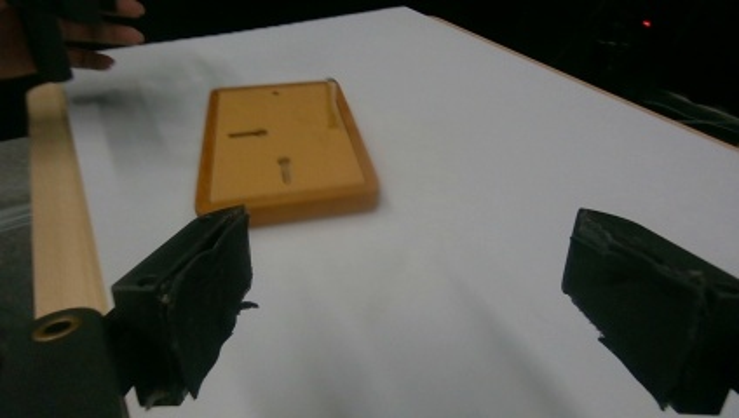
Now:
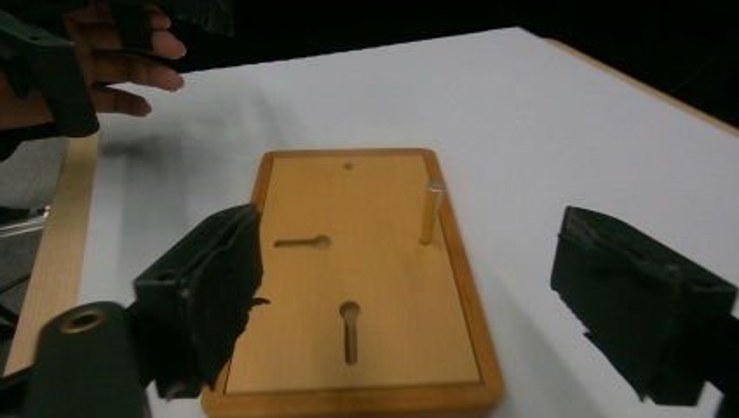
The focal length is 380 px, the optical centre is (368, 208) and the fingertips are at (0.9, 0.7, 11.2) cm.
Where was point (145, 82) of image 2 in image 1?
[109, 39]
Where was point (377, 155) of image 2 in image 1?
[295, 86]
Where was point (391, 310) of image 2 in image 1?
[310, 160]
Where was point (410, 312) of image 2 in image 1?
[323, 159]
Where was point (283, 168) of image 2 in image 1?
[227, 96]
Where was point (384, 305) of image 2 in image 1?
[306, 158]
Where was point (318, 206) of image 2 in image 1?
[256, 115]
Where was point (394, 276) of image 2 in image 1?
[312, 144]
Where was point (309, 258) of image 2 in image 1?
[254, 141]
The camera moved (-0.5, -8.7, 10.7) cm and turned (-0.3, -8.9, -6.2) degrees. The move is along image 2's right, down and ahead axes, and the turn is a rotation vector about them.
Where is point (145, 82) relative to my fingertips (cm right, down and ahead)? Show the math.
In image 1: (109, 39)
Lens distortion: small
Without the rotation = (109, 39) rotated by (0.3, 8.9, 6.2) degrees = (205, 29)
Parallax in x = 205 - 145 = 60 px
Pixels from centre = 205 - 368 = -163 px
Depth = (focal length * move right - pixels from centre * move ahead) / parallax = (380 * (-0.5) - (-163) * 10.7) / 60 = (-190 - (-1744.1)) / 60 = 1554.1 / 60 = 25.9 cm
Right of the camera ≈ -15.4 cm
Down from the camera ≈ -8.6 cm
Offset = (right, down, depth) - fingertips = (-15.4, -8.6, 25.9) - (0.9, 0.7, 11.2) = (-16.3, -9.3, 14.7) cm
Between the fingers? no
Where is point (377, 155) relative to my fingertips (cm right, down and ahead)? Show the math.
In image 1: (295, 86)
Lens distortion: small
Without the rotation = (295, 86) rotated by (0.3, 8.9, 6.2) degrees = (368, 82)
Parallax in y = 82 - 155 = -73 px
Pixels from centre = 82 - 208 = -126 px
Depth = (focal length * move down - pixels from centre * move ahead) / parallax = (380 * (-8.7) - (-126) * 10.7) / (-73) = (-3306 - (-1348.2)) / (-73) = -1957.8 / (-73) = 26.8 cm
Right of the camera = (x - centre x) * depth / focal length = (377 - 368) * 26.8 / 380 = 0.6 cm
Down from the camera = (y - centre y) * depth / focal length = (155 - 208) * 26.8 / 380 = -3.7 cm
Offset = (right, down, depth) - fingertips = (0.6, -3.7, 26.8) - (0.9, 0.7, 11.2) = (-0.3, -4.4, 15.6) cm
Between the fingers? no
